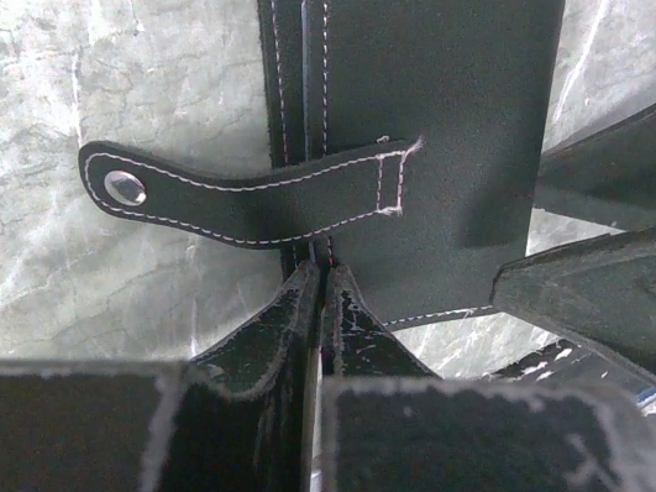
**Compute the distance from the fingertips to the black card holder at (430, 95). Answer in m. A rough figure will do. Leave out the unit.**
0.06

